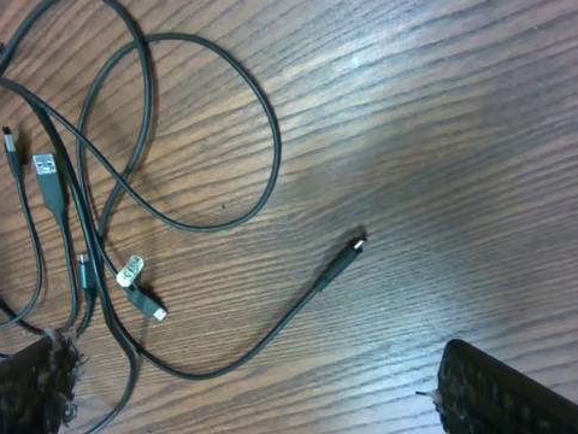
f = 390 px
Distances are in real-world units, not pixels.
What's the as-the-crow-flies distance from the spot at pixel x=96, y=333 to the spot at pixel x=567, y=53?
0.331 m.
What's the z-distance of the spot at pixel x=96, y=333 from the camera?
0.290 m.
distance from the spot at pixel x=210, y=64 to the spot at pixel x=240, y=151?
0.050 m.
What is the range offset of the spot at pixel x=240, y=151 behind the spot at pixel x=567, y=53?
0.048 m.
Find the distance between the spot at pixel x=199, y=291 and the camera.
0.255 m.
